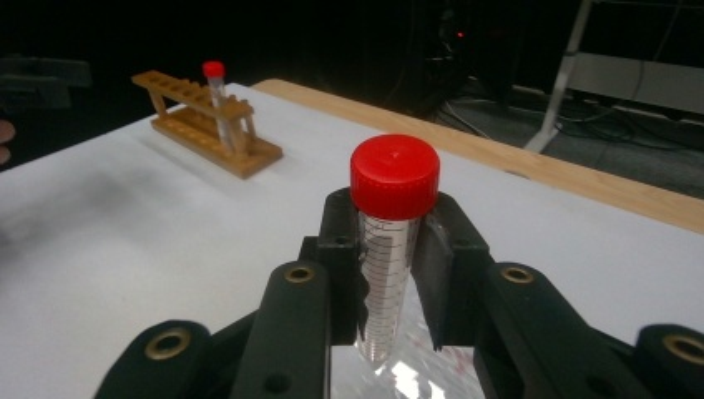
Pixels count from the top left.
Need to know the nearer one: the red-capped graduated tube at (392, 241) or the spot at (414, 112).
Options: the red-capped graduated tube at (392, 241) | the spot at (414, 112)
the red-capped graduated tube at (392, 241)
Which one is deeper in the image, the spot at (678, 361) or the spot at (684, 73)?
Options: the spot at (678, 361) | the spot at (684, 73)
the spot at (684, 73)
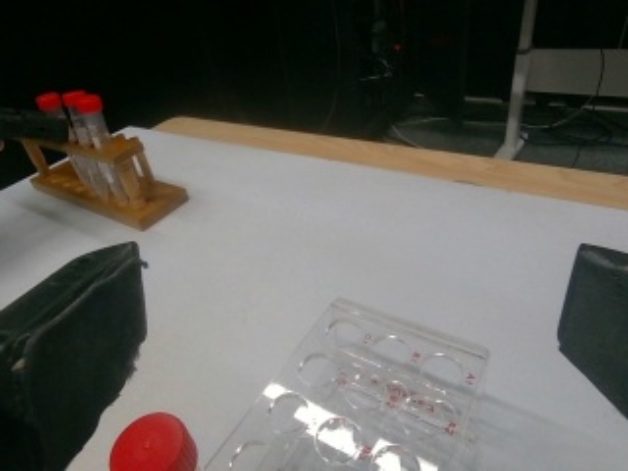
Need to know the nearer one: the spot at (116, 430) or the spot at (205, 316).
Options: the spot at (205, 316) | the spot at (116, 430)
the spot at (116, 430)
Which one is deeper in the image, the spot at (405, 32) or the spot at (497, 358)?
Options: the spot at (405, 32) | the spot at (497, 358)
the spot at (405, 32)
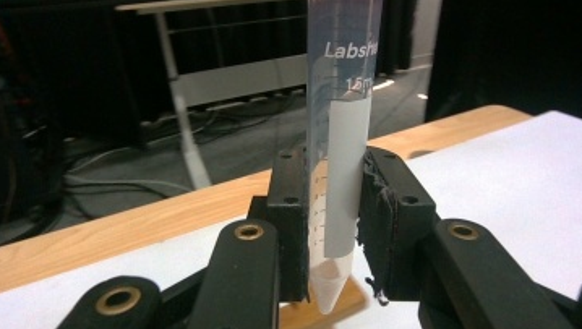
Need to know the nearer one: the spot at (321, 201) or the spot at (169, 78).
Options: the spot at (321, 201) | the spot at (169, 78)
the spot at (321, 201)
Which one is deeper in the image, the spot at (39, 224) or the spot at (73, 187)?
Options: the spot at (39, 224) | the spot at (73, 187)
the spot at (73, 187)
